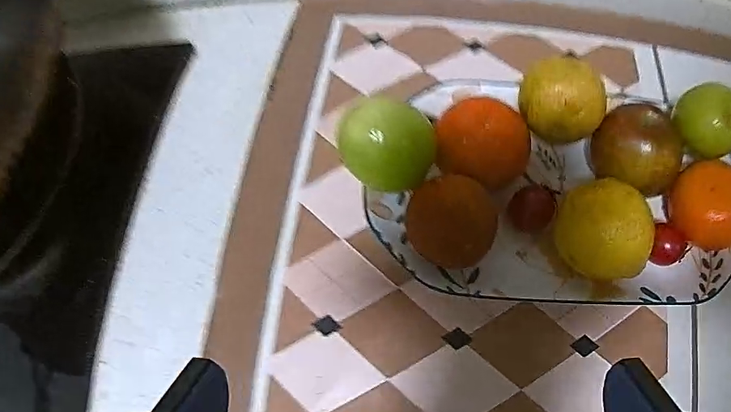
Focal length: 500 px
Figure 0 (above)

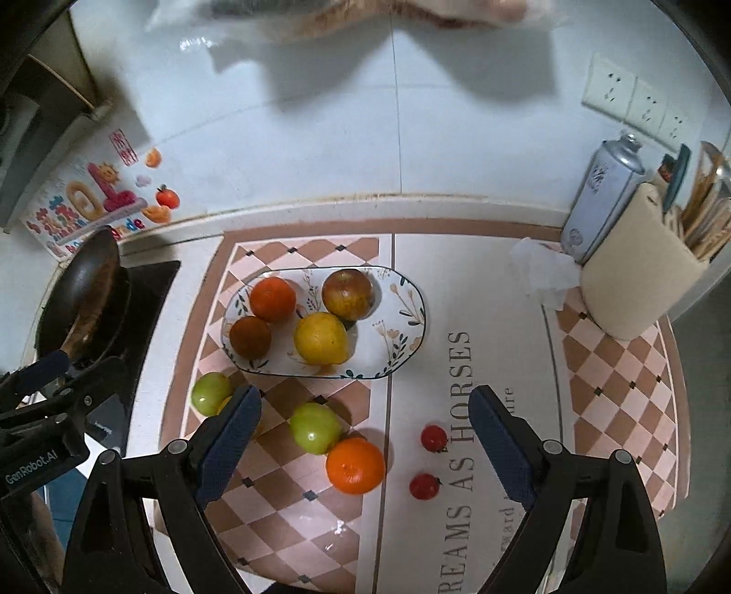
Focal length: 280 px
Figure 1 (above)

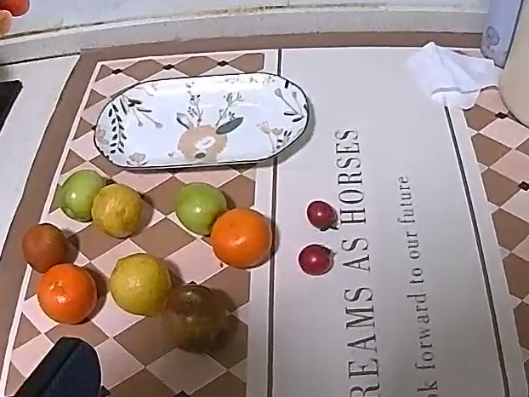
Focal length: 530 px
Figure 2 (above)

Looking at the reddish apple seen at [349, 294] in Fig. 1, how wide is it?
0.06 meters

